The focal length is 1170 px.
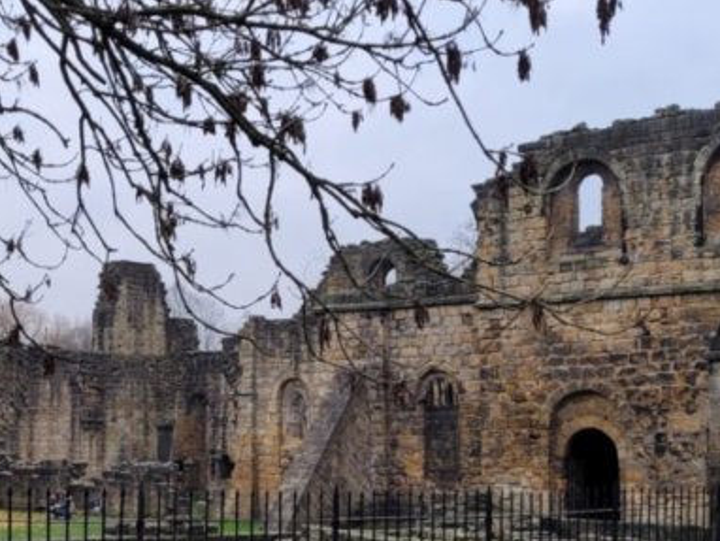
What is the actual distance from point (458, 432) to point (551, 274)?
13.8ft

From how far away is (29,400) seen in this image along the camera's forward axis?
110 feet

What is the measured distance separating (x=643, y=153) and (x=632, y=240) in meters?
1.63

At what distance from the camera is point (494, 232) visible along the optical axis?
25.1 m

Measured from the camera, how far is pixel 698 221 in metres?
22.5

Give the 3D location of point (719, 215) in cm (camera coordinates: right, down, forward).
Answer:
(643, -95, 2254)

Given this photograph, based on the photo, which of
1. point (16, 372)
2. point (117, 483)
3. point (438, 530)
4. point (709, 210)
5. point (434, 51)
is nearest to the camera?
point (434, 51)

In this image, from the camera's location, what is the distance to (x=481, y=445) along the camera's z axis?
24834mm

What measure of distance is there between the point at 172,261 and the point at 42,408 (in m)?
30.9

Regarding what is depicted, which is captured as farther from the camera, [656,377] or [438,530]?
[656,377]

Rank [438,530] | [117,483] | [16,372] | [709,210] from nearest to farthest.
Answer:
1. [438,530]
2. [709,210]
3. [117,483]
4. [16,372]

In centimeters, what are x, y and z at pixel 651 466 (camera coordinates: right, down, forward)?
(533, 367, 2249)

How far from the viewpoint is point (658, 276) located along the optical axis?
22.9 m

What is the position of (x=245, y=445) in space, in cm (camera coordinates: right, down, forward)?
(-291, 448, 2962)

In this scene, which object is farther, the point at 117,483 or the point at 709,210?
the point at 117,483

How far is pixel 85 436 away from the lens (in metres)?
33.8

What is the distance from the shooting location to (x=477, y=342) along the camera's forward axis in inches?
995

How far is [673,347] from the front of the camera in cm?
2245

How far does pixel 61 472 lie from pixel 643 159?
1681 cm

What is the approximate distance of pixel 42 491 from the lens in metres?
29.0

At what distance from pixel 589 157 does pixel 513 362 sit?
4348mm

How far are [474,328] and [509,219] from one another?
2457mm

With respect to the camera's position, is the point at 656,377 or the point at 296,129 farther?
the point at 656,377
